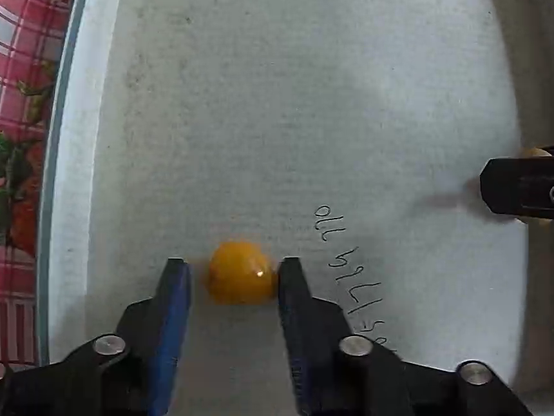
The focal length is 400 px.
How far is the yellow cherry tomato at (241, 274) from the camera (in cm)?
12.3
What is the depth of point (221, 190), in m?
0.137
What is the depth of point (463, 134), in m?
0.136
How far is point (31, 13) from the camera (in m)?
0.138
